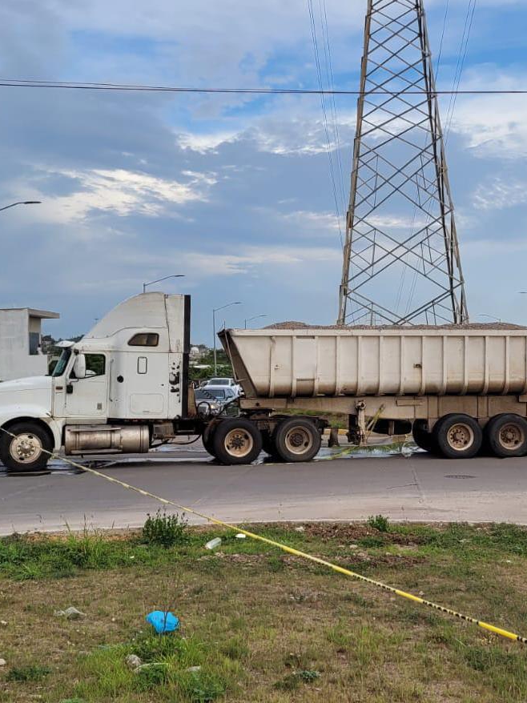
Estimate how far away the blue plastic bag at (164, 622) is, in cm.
571.9
